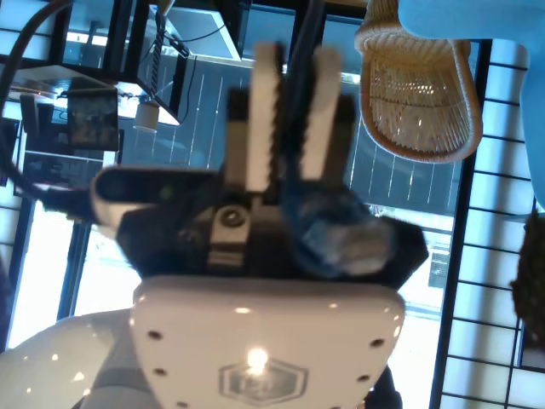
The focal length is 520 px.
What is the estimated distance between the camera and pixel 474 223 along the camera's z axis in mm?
2212

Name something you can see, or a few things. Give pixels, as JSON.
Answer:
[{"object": "blurred plug", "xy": [336, 239]}]

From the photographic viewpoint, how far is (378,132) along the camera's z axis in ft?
7.354

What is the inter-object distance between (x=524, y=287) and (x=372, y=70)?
2.150 m

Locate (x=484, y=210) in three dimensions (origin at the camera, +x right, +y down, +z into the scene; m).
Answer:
(0.914, 0.010, 2.234)

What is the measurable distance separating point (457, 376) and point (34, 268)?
6.114ft

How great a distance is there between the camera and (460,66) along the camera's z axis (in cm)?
205.4

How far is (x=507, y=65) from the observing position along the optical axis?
228.1 centimetres

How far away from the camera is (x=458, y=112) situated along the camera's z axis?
2.183 metres

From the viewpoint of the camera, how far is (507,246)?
2.162m

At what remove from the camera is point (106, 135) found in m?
1.950

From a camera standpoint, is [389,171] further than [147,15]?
Yes

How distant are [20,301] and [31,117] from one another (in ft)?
2.673

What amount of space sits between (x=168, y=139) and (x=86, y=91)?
20.25 inches

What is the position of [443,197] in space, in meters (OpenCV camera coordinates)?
(0.801, -0.049, 2.416)

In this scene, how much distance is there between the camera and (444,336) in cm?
216.1

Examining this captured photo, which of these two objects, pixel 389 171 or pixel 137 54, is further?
pixel 389 171
